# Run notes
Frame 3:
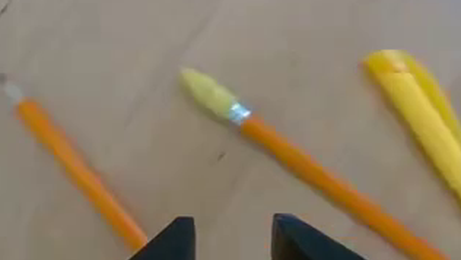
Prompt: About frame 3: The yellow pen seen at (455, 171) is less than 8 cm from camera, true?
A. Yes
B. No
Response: B

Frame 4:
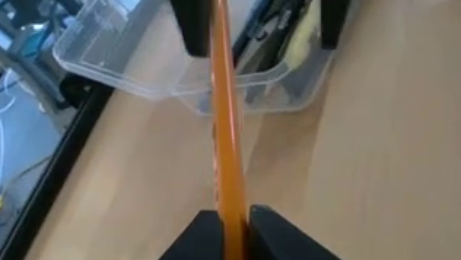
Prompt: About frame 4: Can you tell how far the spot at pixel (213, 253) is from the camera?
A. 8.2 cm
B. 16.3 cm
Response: A

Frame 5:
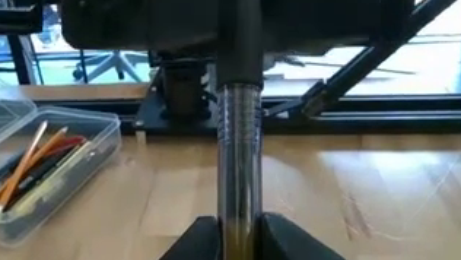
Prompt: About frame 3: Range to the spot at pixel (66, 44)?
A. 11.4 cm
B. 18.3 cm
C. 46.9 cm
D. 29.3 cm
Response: B

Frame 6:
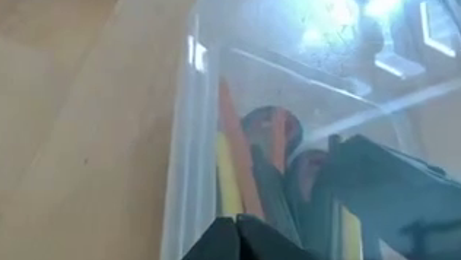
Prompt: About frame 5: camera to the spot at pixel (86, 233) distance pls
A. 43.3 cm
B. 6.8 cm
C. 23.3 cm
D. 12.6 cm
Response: A

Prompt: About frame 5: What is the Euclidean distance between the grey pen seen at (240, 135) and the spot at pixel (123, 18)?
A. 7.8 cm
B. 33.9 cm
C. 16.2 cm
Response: A

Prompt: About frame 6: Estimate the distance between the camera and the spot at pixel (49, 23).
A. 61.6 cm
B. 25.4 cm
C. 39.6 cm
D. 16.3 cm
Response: B

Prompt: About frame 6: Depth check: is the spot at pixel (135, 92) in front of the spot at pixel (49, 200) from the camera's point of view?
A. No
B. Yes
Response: A

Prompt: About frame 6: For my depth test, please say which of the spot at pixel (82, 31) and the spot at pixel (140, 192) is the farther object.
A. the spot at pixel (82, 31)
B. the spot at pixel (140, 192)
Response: A

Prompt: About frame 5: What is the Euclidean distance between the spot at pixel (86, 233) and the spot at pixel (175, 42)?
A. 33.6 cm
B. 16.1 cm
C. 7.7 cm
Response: A

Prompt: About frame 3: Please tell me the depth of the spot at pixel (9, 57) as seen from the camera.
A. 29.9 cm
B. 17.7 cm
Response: B

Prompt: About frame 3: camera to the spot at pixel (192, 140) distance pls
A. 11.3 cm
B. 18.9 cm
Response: B

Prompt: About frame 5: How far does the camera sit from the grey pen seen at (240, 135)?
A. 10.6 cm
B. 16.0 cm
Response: A

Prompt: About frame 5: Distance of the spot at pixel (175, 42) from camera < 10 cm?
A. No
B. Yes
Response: A

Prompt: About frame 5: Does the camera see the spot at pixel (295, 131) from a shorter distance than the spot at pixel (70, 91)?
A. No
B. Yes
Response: B

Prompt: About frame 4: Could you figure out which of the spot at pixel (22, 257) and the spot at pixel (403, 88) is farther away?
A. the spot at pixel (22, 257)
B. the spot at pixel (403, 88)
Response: A

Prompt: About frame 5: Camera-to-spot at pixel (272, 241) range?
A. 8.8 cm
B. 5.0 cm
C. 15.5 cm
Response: A

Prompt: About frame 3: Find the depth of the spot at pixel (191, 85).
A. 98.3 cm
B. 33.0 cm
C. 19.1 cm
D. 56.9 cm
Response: C

